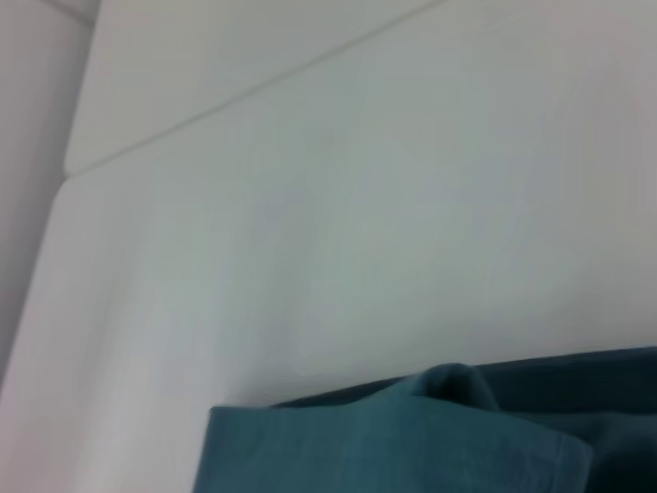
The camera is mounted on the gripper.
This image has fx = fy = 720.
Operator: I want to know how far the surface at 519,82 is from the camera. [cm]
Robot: About 33.3 cm.
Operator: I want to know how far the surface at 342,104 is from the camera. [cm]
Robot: About 42.4 cm.
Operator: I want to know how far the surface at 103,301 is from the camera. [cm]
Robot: About 58.1 cm.
